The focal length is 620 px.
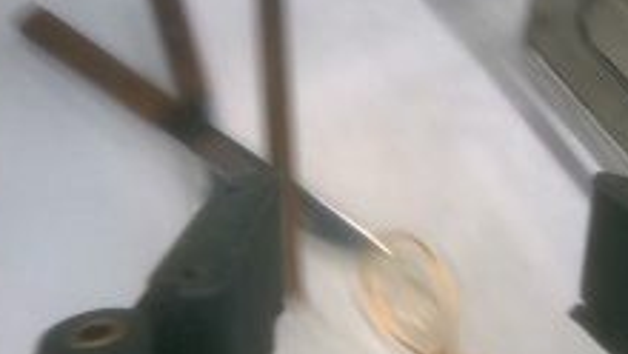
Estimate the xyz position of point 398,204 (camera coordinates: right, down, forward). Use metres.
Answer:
(0.033, 0.010, 0.236)

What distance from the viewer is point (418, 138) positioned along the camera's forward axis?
0.249 m

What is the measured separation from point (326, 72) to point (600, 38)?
113 millimetres

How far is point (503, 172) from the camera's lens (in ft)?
0.774

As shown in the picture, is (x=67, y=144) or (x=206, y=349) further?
(x=67, y=144)

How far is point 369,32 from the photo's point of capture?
0.280 meters

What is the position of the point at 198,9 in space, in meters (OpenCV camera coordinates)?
(-0.054, -0.079, 0.299)

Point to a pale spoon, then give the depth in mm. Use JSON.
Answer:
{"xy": [446, 346], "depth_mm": 207}

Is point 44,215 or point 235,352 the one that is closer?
point 235,352

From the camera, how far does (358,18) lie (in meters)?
0.285

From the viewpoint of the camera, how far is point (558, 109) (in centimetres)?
24.7

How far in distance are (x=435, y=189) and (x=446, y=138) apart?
0.079 feet

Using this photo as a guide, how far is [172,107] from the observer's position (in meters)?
0.264

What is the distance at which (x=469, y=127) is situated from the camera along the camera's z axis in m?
0.248

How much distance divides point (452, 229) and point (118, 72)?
0.156 m

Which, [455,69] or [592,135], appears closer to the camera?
[592,135]

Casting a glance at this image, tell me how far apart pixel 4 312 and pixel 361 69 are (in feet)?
0.546

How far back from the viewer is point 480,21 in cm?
27.5
